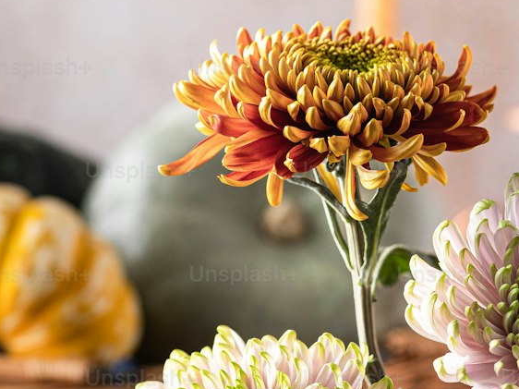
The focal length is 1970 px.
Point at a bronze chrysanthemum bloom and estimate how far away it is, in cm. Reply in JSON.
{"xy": [329, 109], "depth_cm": 73.9}
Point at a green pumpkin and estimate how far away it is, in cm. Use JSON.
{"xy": [216, 247], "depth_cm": 135.8}
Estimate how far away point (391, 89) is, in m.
0.743
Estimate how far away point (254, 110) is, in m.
0.748
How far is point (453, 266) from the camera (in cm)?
73.1
